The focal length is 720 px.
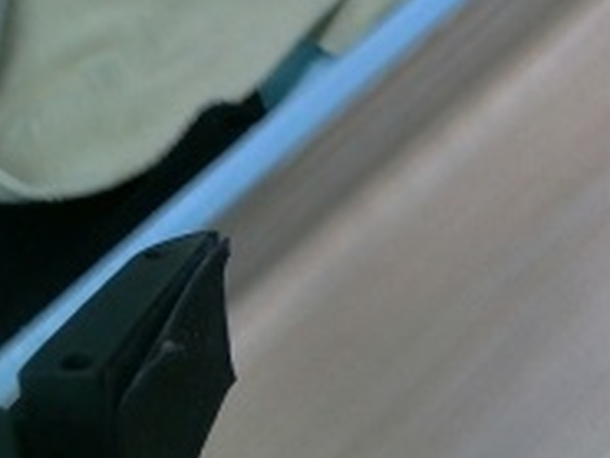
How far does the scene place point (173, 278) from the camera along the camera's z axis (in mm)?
89

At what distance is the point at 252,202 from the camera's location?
0.198m

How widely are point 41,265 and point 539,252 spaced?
0.435ft

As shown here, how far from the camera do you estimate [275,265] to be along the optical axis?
199 millimetres

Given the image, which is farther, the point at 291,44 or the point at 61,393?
the point at 291,44

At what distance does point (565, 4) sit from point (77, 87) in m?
0.134

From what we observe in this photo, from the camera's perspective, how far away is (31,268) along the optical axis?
0.182m

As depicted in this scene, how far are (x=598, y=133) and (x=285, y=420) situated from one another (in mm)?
122

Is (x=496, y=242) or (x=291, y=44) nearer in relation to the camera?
(x=291, y=44)

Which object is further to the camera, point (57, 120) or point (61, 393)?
point (57, 120)

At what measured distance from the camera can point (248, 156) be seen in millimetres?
118

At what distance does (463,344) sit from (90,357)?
147 millimetres

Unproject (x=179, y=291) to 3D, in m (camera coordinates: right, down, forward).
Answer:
(-0.015, 0.008, 0.088)

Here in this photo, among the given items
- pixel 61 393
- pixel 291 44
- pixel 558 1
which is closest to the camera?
pixel 61 393

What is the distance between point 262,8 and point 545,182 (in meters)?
0.092

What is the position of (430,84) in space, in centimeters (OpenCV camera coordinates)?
(3.5, -4.1, 19.8)

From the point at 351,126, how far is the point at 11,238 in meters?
0.090

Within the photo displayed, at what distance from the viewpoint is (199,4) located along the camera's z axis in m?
0.185

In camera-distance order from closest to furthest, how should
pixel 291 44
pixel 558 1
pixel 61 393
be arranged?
pixel 61 393, pixel 291 44, pixel 558 1

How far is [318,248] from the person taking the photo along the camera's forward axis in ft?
0.654

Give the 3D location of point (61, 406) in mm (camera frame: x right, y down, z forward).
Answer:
(-22, 17, 70)

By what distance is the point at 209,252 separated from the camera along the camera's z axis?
3.86 inches

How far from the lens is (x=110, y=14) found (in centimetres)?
18.6
